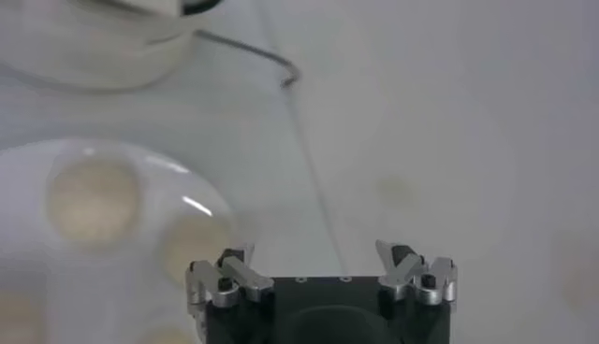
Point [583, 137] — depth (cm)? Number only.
31.7
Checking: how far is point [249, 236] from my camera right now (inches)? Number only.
16.8
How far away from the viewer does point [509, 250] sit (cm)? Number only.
37.1
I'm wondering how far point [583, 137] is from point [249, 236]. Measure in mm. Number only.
401
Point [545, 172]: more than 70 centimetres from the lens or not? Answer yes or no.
no
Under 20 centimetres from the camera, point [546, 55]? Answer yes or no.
no
